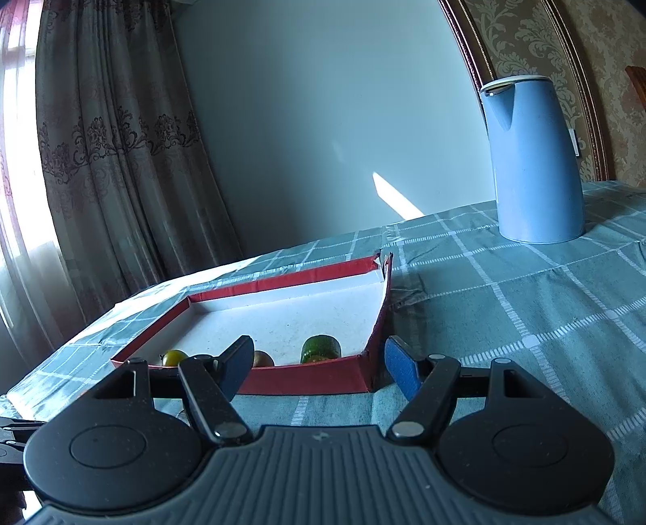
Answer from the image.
- I need to know if point <209, 111> is closer than 210 centimetres to the camera. Answer in JSON.
- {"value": true}
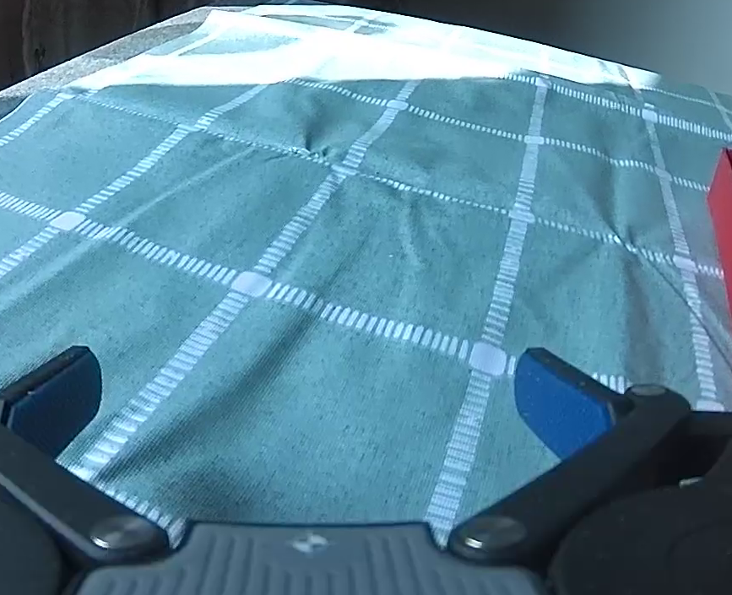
- I need to know if point <469, 260> is closer than 10 centimetres to the camera. Answer in JSON.
- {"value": false}
